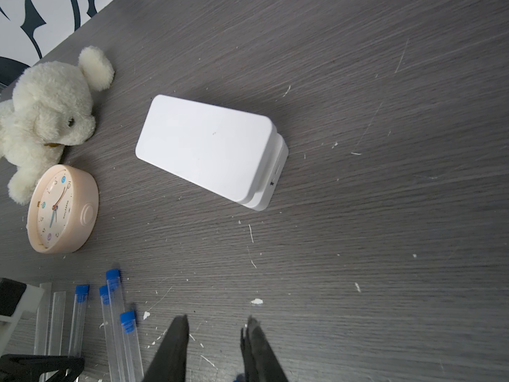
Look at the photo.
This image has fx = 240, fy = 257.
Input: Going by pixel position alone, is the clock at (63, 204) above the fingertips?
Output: yes
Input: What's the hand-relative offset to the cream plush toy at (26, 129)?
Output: 10.2 in to the left, then 0.7 in up, then 9.7 in forward
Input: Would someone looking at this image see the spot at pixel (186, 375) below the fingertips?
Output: yes
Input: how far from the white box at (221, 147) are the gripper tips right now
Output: roughly 5.2 in
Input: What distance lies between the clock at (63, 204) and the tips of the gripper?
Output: roughly 13.4 in
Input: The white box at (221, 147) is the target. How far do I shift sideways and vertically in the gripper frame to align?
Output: 0.1 in to the left, then 1.2 in up
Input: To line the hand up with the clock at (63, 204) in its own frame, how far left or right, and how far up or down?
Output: 9.1 in to the left, then 3.1 in down
